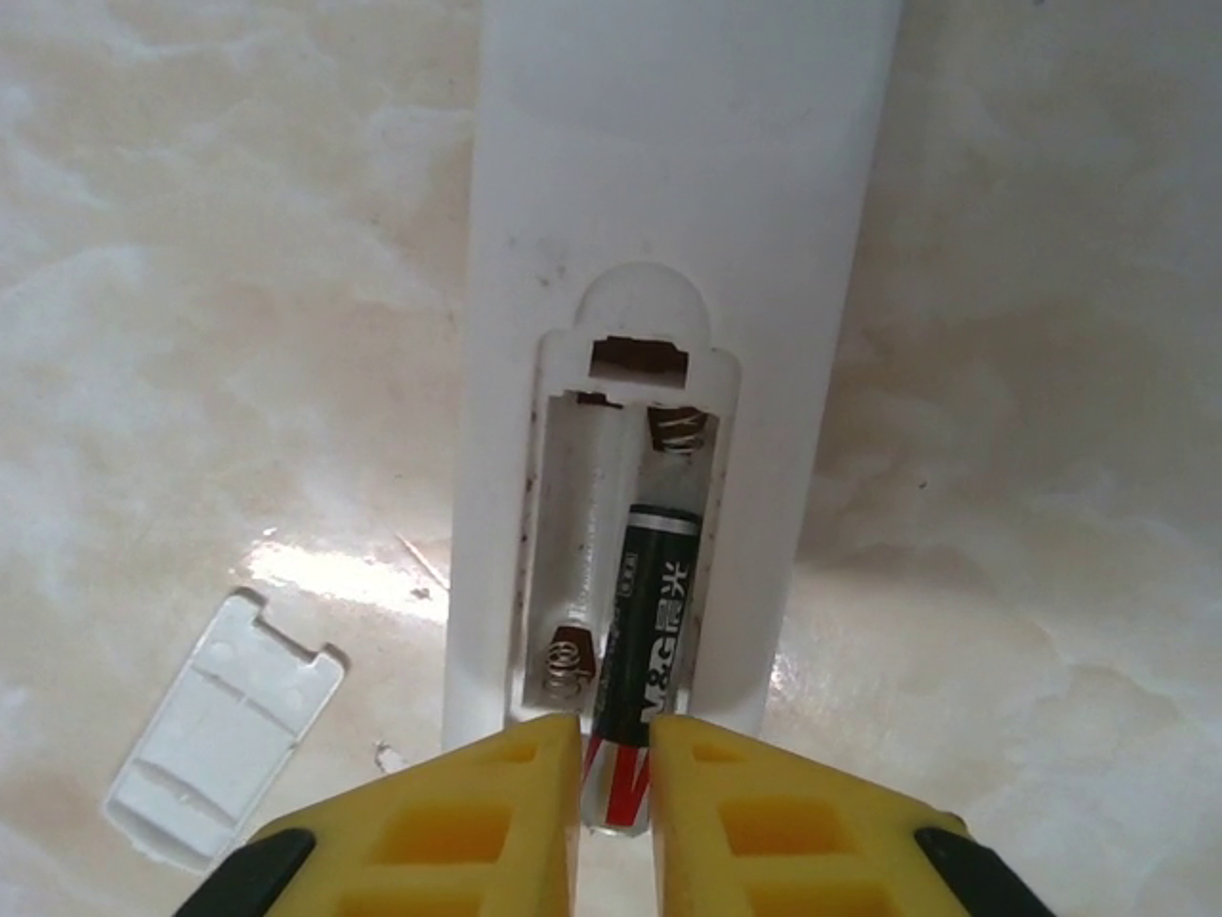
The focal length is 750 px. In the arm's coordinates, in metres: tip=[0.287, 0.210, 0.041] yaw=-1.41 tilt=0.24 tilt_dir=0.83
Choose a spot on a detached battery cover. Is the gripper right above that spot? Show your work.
Detached battery cover: pixel (220, 736)
Going straight down, the gripper lands at: (622, 723)
Offset right in the image ≈ -0.080 m
Offset up in the image ≈ -0.027 m
Image right, in the arm's axes = (cos(yaw), sin(yaw)) = (cos(-1.41), sin(-1.41)) = (0.160, -0.987)
Image up, in the arm's axes = (-sin(yaw), cos(yaw)) = (0.987, 0.160)
Move = offset right · image right + offset up · image up = -0.080 · (0.160, -0.987) + (-0.027) · (0.987, 0.160) = (-0.039, 0.075) m
Goal = tip + move = (0.287, 0.210) + (-0.039, 0.075) = (0.248, 0.285) m
Distance to move = √((-0.039)² + 0.075²) = 0.085 m
Lined up (within 0.02 m)? 0.085 ≥ 0.02, so no
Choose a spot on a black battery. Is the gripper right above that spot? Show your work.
Black battery: pixel (650, 612)
Going straight down, the gripper lands at: (622, 723)
Offset right in the image ≈ 0.002 m
Offset up in the image ≈ 0.015 m
Image right, in the arm's axes = (cos(yaw), sin(yaw)) = (cos(-1.41), sin(-1.41)) = (0.160, -0.987)
Image up, in the arm's axes = (-sin(yaw), cos(yaw)) = (0.987, 0.160)
Move = offset right · image right + offset up · image up = 0.002 · (0.160, -0.987) + 0.015 · (0.987, 0.160) = (0.015, 0.000) m
Goal = tip + move = (0.287, 0.210) + (0.015, 0.000) = (0.302, 0.210) m
Distance to move = √(0.015² + 0.000²) = 0.015 m
Lined up (within 0.02 m)? 0.015 < 0.02, so yes
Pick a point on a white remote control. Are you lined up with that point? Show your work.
White remote control: pixel (669, 211)
Going straight down, the gripper lands at: (622, 723)
Offset right in the image ≈ 0.004 m
Offset up in the image ≈ 0.064 m
Image right, in the arm's axes = (cos(yaw), sin(yaw)) = (cos(-1.41), sin(-1.41)) = (0.160, -0.987)
Image up, in the arm's axes = (-sin(yaw), cos(yaw)) = (0.987, 0.160)
Move = offset right · image right + offset up · image up = 0.004 · (0.160, -0.987) + 0.064 · (0.987, 0.160) = (0.064, 0.006) m
Goal = tip + move = (0.287, 0.210) + (0.064, 0.006) = (0.351, 0.216) m
Distance to move = √(0.064² + 0.006²) = 0.064 m
Lined up (within 0.02 m)? 0.064 ≥ 0.02, so no
